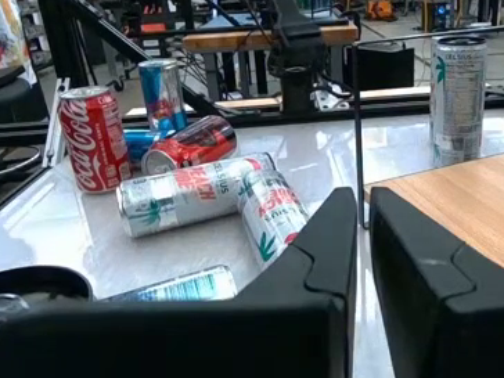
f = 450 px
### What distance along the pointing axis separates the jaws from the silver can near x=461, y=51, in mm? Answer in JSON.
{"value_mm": 393}

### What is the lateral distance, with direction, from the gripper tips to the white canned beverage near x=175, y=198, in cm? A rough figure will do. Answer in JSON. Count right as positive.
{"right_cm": -15}

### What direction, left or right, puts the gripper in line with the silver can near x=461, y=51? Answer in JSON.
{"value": "right"}

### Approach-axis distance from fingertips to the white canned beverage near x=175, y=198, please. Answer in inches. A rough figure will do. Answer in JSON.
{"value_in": 11}

